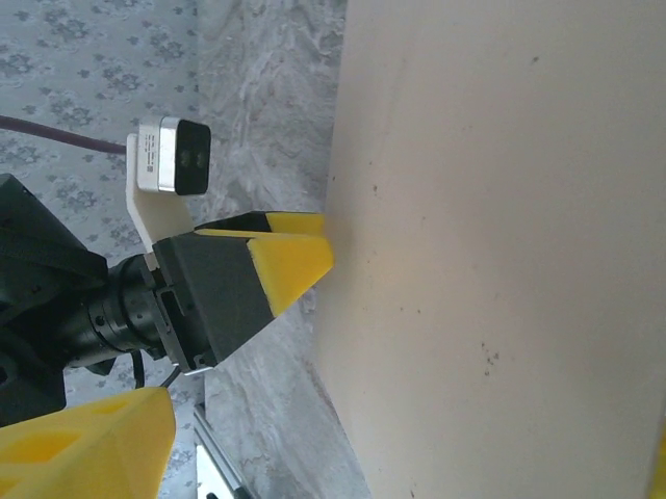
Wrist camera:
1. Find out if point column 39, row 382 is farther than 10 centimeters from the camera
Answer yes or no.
yes
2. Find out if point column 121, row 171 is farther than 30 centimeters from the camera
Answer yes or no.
yes
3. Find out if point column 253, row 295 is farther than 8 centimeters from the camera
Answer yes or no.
yes
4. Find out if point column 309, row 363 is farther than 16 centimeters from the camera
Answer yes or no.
yes
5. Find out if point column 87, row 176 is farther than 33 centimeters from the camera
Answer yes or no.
yes
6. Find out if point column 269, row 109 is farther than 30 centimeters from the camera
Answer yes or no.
yes
